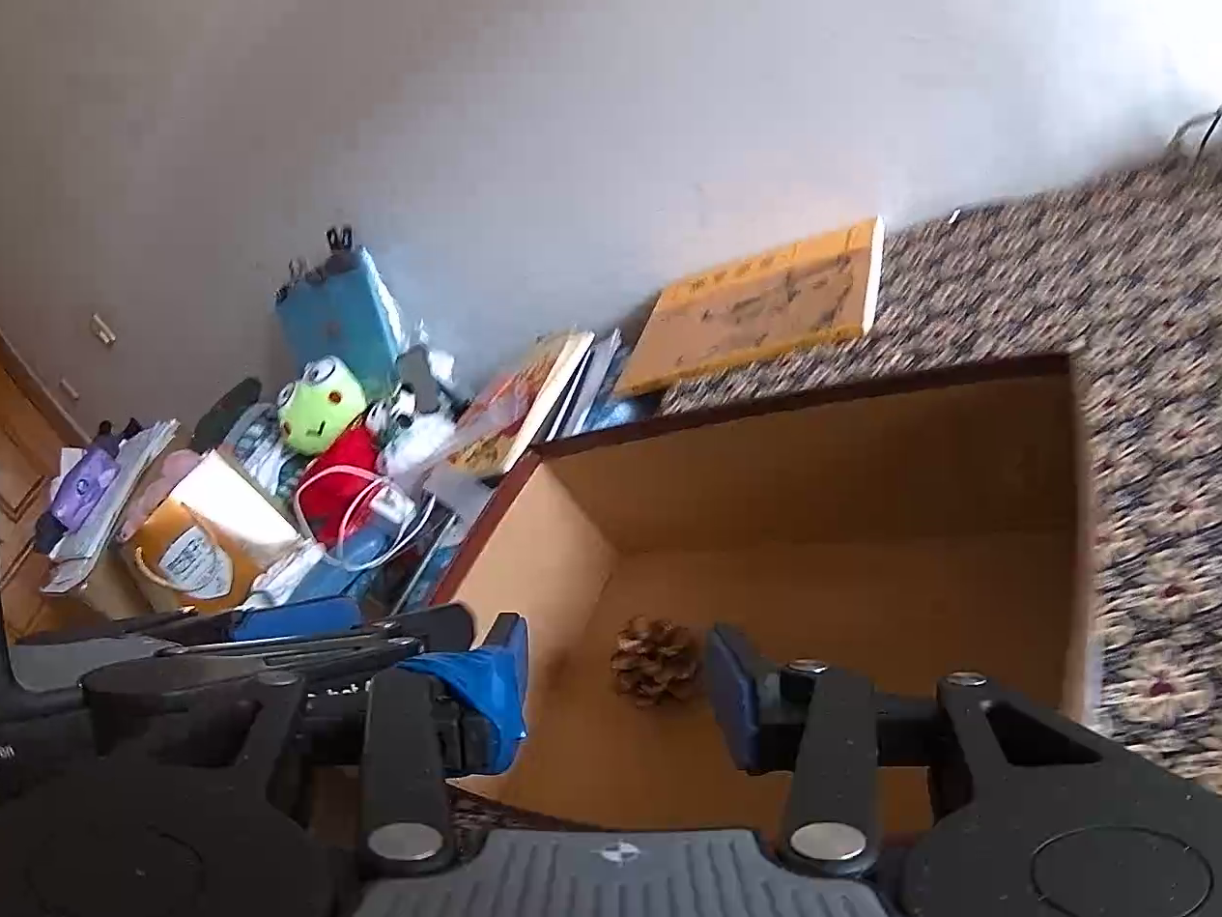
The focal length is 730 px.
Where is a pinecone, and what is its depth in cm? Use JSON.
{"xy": [656, 652], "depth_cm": 36.9}
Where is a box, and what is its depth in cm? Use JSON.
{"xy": [897, 530], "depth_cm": 36.2}
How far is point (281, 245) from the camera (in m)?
0.950
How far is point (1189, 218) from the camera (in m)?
0.399
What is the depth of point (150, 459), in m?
1.020
